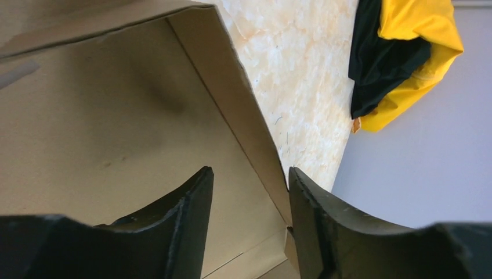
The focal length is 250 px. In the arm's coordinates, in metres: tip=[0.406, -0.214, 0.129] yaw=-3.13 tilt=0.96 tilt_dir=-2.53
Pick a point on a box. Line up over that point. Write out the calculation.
Box: at (129, 106)
Spot straight below the gripper: (165, 136)
Offset right in the picture ≈ -0.023 m
Offset up in the picture ≈ 0.028 m
Picture right, in the arm's axes = (cos(yaw), sin(yaw)) = (cos(-3.13), sin(-3.13)) = (-1.000, -0.012)
Picture up, in the arm's axes = (-sin(yaw), cos(yaw)) = (0.012, -1.000)
Move = offset right × picture right + offset up × picture up = -0.023 × (-1.000, -0.012) + 0.028 × (0.012, -1.000) = (0.023, -0.028) m
Target = tip + move = (0.406, -0.214) + (0.023, -0.028) = (0.429, -0.242) m
Length of the move = √(0.023² + (-0.028)²) = 0.036 m
Already lined up (within 0.02 m)? 0.036 ≥ 0.02, so no
